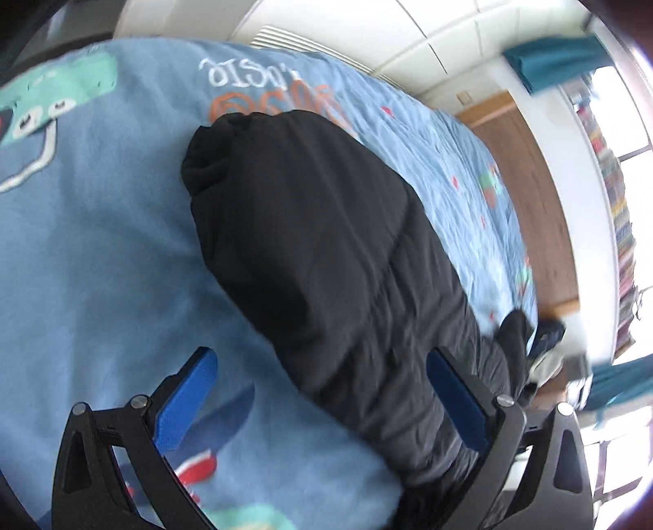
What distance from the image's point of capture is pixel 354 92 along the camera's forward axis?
30.8cm

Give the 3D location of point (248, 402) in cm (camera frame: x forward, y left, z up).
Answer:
(11.5, 3.9, -6.7)

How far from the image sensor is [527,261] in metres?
1.10

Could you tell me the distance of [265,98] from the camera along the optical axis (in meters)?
0.18

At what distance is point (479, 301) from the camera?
0.42 m

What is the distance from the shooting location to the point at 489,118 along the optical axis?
1.04 meters

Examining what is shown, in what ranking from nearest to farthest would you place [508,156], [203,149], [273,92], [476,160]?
[203,149], [273,92], [476,160], [508,156]

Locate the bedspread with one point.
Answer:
(102, 244)

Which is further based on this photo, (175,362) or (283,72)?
(283,72)

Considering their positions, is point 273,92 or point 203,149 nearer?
point 203,149

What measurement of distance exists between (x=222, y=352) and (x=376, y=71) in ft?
3.98

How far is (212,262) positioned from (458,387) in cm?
11.8

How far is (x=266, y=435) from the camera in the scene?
11.4 centimetres

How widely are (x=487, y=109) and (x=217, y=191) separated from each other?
1.68 m

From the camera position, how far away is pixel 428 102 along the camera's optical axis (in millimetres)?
1262

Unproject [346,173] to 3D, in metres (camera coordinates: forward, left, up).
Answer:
(0.139, -0.014, 0.060)

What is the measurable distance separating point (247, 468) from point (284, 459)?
2.3 cm

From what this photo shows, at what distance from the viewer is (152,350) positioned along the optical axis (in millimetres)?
95
